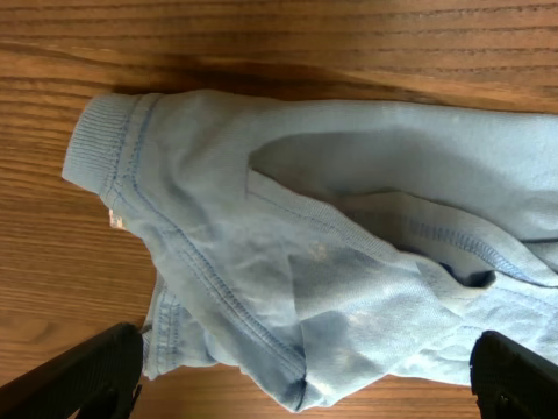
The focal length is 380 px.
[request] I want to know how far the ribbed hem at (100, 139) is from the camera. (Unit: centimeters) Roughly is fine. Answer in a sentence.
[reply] The ribbed hem at (100, 139) is at a depth of 15 cm.
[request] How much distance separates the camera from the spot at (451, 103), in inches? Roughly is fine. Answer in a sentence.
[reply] The distance between the lens and the spot at (451, 103) is 6 in.
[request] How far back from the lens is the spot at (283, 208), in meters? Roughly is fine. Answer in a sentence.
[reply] Looking through the camera, the spot at (283, 208) is about 0.15 m away.
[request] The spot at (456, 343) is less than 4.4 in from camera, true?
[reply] no
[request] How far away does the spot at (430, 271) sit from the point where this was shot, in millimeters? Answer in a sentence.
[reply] From the viewpoint of this photo, the spot at (430, 271) is 152 mm away.
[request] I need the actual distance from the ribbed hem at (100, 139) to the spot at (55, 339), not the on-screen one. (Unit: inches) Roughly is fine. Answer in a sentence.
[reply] Taking depth into account, the ribbed hem at (100, 139) and the spot at (55, 339) are 7 in apart.
